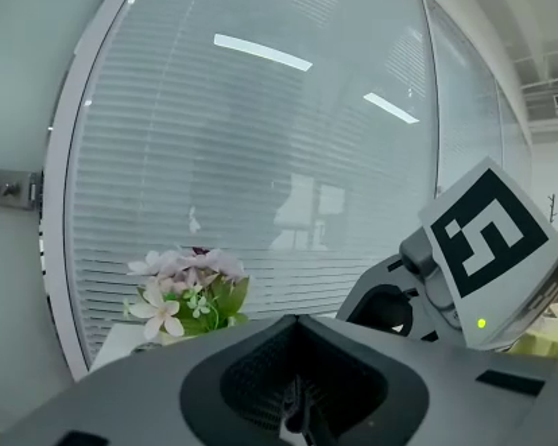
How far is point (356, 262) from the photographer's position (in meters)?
0.555

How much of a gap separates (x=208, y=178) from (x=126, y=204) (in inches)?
6.82

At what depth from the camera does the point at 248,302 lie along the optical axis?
46.3 centimetres

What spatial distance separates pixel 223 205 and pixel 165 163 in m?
0.144

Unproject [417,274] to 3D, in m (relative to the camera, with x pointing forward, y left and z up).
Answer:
(0.124, -0.097, -0.037)

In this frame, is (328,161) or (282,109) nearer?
(282,109)

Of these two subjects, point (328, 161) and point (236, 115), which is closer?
point (236, 115)

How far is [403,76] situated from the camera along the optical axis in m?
0.541

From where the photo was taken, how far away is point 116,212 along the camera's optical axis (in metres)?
0.352

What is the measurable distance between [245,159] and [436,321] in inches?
16.25

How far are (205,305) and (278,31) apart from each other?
0.611m

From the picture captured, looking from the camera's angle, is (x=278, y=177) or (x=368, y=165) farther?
(x=368, y=165)

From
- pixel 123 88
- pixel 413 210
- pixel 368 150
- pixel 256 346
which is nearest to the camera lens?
pixel 256 346

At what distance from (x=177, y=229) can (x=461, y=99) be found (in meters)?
1.312

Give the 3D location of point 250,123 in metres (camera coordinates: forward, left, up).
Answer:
(0.414, 0.065, 0.215)

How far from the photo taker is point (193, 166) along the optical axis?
39.0 cm

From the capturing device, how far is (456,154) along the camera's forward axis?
0.686m

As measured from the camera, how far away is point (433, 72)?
59.6 centimetres

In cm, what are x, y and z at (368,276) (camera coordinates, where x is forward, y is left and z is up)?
(17.5, -8.2, -5.1)

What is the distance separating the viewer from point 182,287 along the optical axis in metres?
0.264

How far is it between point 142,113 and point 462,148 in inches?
47.15

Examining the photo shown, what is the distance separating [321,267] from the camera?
51.8 cm

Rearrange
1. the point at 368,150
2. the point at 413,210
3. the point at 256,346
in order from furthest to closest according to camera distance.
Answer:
the point at 413,210, the point at 368,150, the point at 256,346
